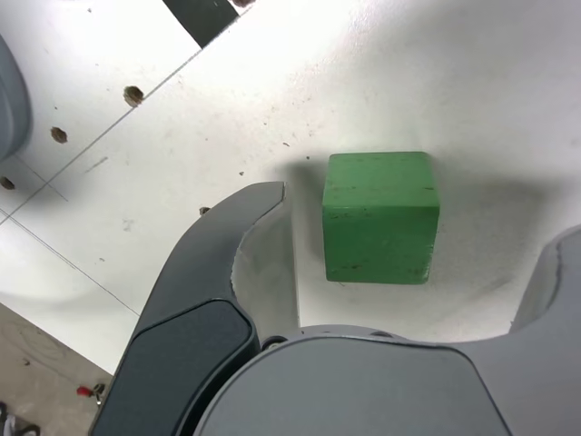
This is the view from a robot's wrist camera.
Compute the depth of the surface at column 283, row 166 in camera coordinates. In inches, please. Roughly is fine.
6 in

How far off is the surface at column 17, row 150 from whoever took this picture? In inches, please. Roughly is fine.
7 in

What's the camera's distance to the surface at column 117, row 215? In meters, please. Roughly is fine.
0.20 m

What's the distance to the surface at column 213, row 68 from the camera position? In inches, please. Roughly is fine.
6 in

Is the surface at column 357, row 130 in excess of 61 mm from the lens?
yes

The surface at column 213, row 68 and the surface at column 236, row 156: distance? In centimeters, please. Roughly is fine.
4 cm

